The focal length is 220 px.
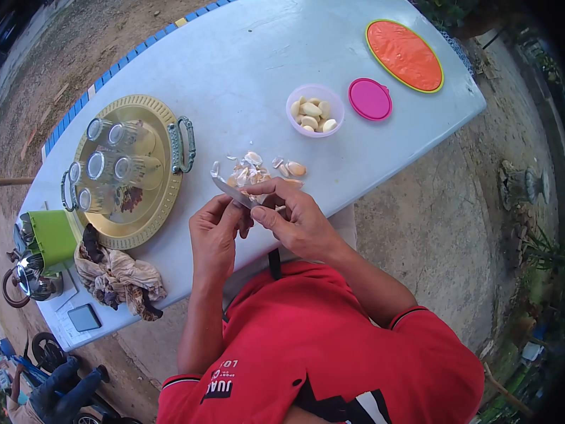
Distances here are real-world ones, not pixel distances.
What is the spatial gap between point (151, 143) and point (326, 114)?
1.126 ft

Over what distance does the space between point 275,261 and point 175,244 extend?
21.1cm

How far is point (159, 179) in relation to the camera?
37.0 centimetres

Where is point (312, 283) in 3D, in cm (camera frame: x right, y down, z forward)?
(6.2, 14.0, 41.0)

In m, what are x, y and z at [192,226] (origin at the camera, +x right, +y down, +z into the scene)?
(-0.120, 0.019, 0.274)

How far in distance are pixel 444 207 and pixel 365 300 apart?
3.778ft

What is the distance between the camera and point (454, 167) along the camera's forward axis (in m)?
1.067

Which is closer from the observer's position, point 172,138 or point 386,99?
point 172,138

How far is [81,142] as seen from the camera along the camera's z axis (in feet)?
1.076

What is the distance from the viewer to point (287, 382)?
187mm

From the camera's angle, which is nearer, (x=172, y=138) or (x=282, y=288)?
(x=172, y=138)

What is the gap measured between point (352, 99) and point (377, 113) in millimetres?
56

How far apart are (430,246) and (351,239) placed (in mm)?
884

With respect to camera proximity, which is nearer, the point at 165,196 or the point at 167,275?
the point at 165,196

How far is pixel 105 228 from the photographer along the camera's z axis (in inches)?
14.70

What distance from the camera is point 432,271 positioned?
1061 mm

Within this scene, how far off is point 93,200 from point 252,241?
39.5 centimetres

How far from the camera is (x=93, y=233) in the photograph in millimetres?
339

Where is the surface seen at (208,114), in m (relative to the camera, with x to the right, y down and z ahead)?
(-0.140, -0.191, 0.372)

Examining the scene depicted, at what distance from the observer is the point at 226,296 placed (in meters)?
0.482

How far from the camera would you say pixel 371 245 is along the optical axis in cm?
106.8
